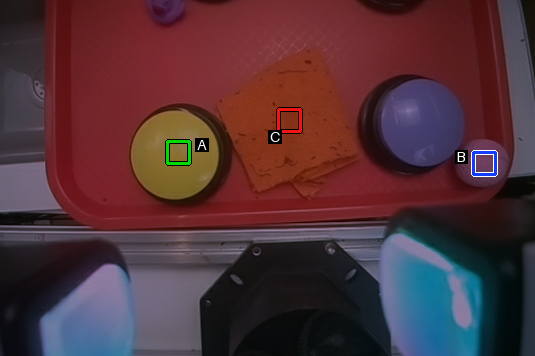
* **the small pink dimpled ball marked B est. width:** 42 millimetres
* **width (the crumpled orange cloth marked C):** 98 millimetres
